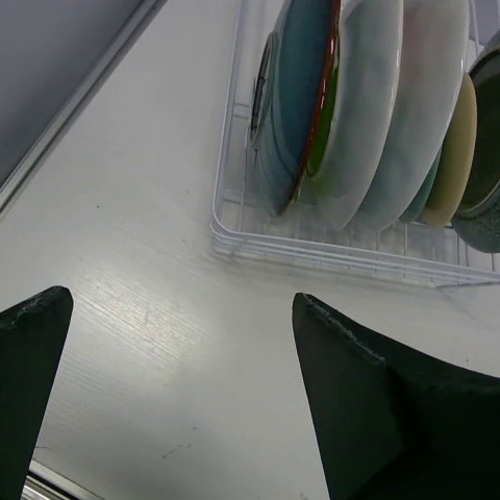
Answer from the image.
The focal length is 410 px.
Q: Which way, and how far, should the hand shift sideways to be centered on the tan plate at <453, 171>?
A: Something like 22.5 centimeters right.
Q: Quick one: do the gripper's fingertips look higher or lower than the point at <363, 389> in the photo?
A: In the photo, the gripper's fingertips appear higher than the point at <363, 389>.
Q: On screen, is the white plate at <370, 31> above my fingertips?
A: Yes.
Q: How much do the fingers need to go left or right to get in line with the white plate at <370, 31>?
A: Close to 12.3 centimeters right.
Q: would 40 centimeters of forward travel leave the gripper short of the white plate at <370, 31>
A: no
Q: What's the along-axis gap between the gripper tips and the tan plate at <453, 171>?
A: That'd be 19.5 centimeters.
